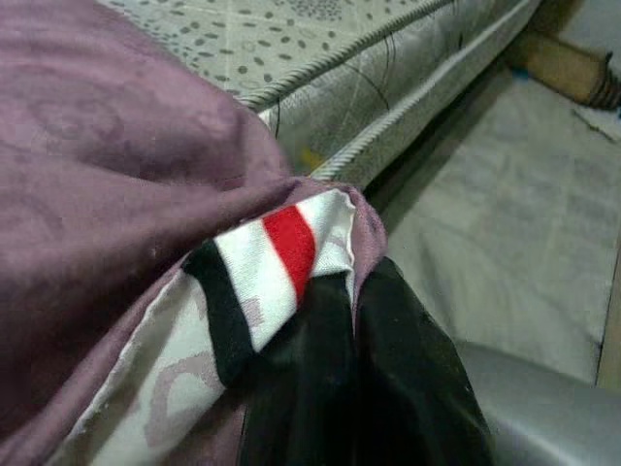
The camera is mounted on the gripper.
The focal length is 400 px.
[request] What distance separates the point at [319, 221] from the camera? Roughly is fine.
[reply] 3 inches.
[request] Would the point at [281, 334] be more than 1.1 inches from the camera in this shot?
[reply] Yes.
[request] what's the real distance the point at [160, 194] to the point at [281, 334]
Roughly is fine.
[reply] 2 inches.
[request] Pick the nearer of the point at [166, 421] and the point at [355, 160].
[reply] The point at [166, 421].
